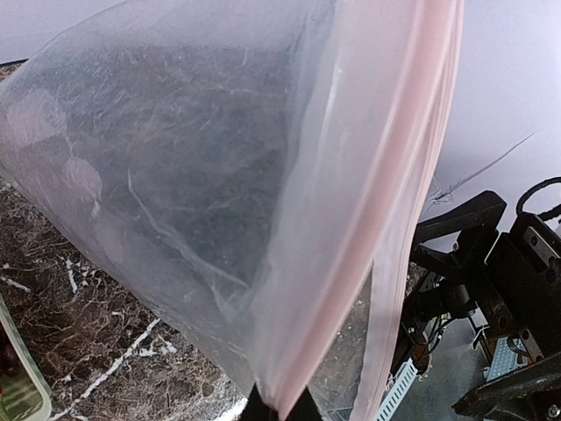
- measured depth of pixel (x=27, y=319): 9 inches
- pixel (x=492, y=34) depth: 19 inches
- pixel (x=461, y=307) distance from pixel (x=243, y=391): 17 inches
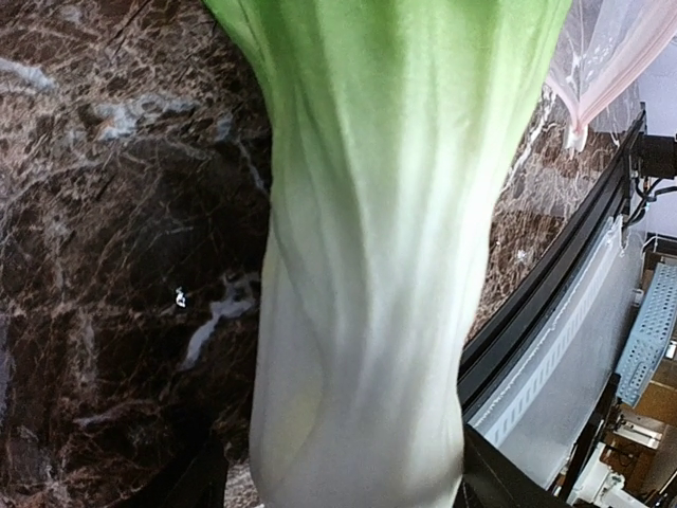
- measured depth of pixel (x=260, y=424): 3 inches
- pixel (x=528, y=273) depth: 8 inches
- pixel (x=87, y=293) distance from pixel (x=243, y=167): 2 inches
